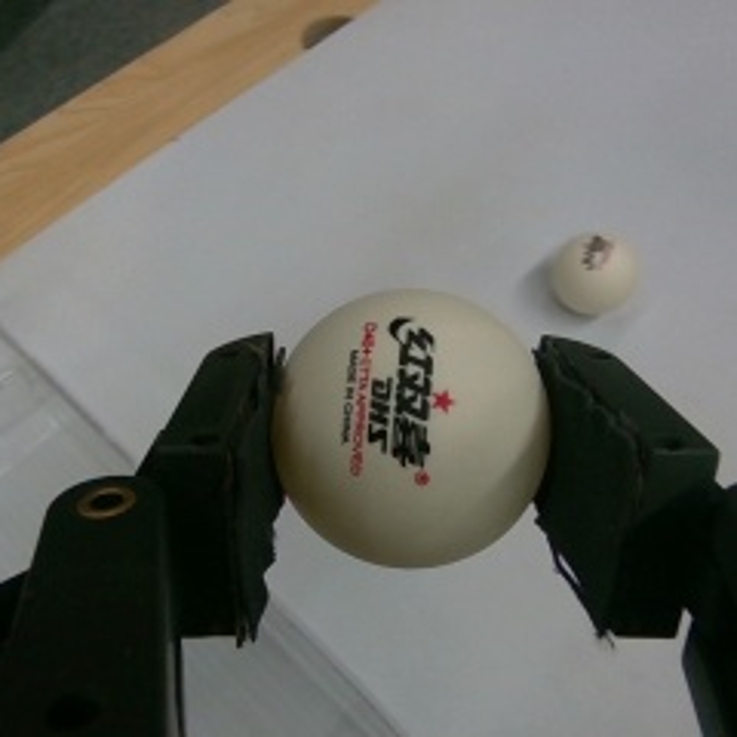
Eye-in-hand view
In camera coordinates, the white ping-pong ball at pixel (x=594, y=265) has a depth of 30.7 cm.
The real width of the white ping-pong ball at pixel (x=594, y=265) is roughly 3.9 cm.
